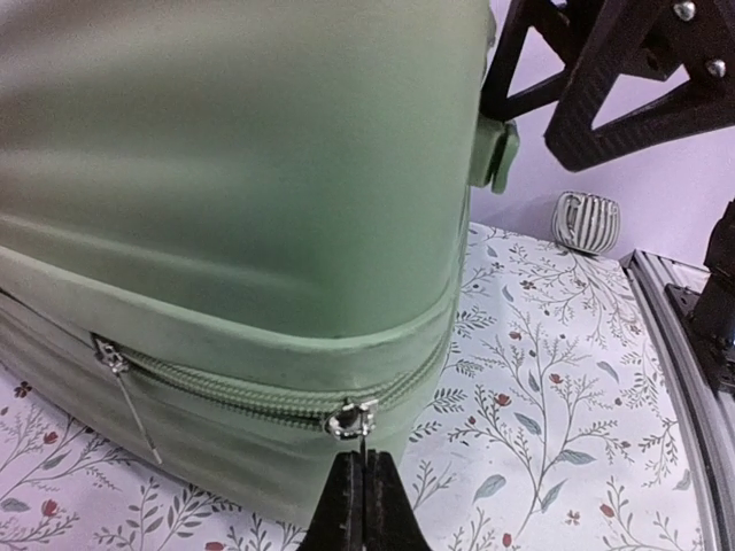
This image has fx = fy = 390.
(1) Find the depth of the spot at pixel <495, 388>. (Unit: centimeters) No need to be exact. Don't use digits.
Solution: Twenty-six centimetres
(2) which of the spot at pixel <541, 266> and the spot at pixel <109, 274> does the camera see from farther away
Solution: The spot at pixel <541, 266>
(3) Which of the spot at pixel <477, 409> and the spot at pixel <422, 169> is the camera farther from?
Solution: The spot at pixel <477, 409>
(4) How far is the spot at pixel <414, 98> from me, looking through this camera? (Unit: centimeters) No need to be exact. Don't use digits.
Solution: Six centimetres
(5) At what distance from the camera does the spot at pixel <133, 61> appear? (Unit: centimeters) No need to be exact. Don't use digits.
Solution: Six centimetres
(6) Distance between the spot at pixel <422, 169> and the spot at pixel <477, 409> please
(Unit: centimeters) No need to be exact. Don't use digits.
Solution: Twenty-two centimetres
